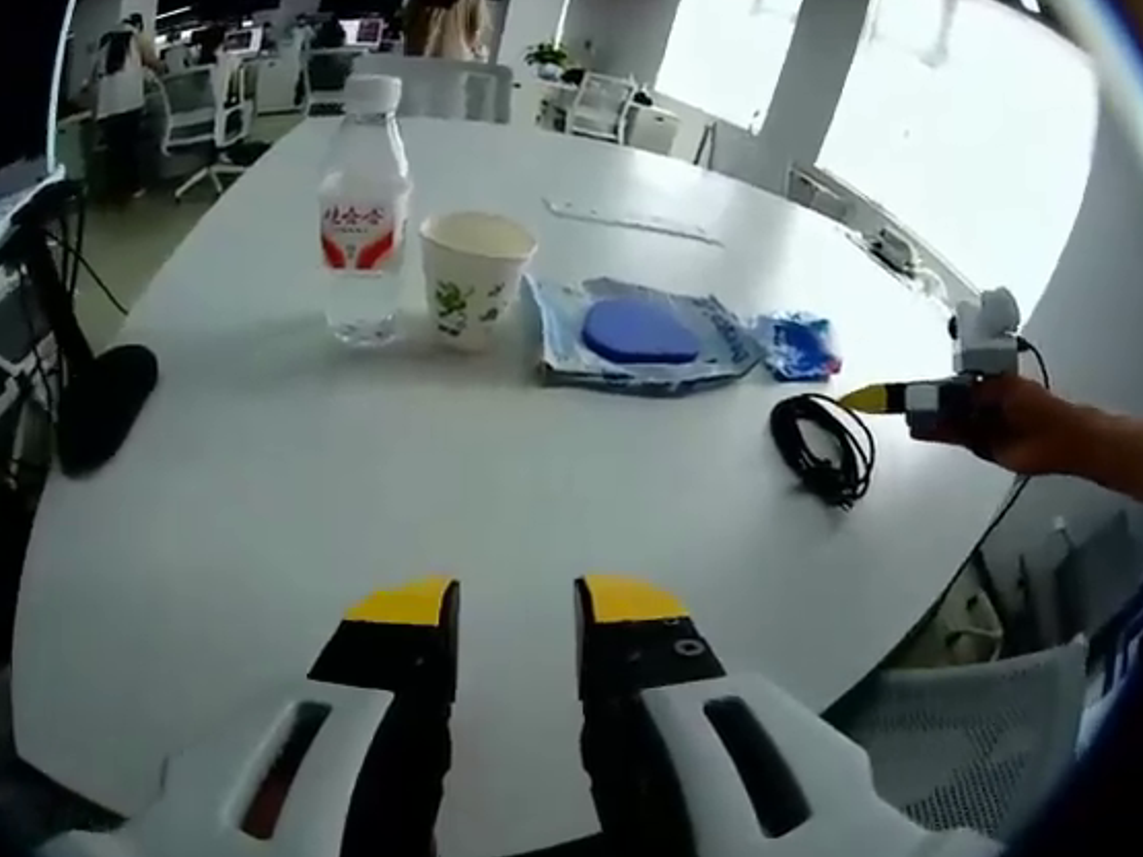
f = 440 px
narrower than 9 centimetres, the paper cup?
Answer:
yep
